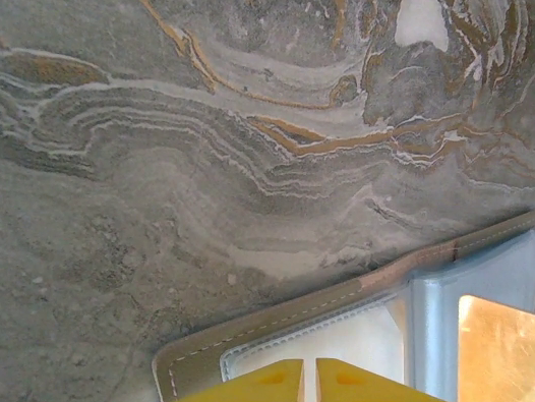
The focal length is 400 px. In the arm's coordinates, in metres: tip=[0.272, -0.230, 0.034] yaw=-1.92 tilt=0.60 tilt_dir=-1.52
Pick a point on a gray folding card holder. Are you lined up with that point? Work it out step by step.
Gray folding card holder: pixel (402, 303)
Spot straight below the gripper: (272, 346)
Offset right in the picture ≈ 0.047 m
Offset up in the picture ≈ 0.002 m
Picture right, in the arm's axes = (cos(yaw), sin(yaw)) = (cos(-1.92), sin(-1.92)) = (-0.342, -0.940)
Picture up, in the arm's axes = (-sin(yaw), cos(yaw)) = (0.940, -0.342)
Move = offset right × picture right + offset up × picture up = 0.047 × (-0.342, -0.940) + 0.002 × (0.940, -0.342) = (-0.014, -0.045) m
New position = tip + move = (0.272, -0.230) + (-0.014, -0.045) = (0.258, -0.275) m
Length of the move = √((-0.014)² + (-0.045)²) = 0.047 m
Lined up (within 0.02 m)? 0.047 ≥ 0.02, so no
